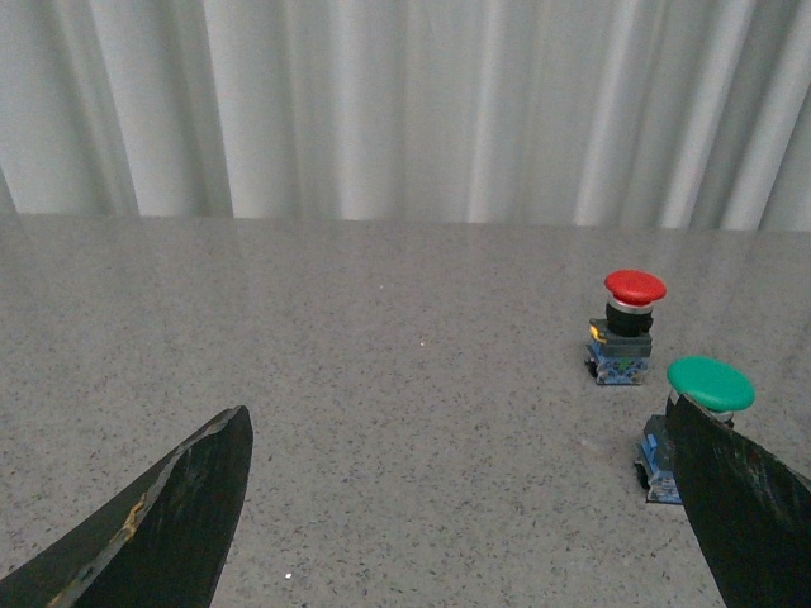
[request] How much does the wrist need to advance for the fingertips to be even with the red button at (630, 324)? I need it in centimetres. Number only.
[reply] 20.9
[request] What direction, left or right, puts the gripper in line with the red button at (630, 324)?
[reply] right
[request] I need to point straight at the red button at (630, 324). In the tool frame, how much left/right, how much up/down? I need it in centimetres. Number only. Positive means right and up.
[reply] [14.2, -10.6]
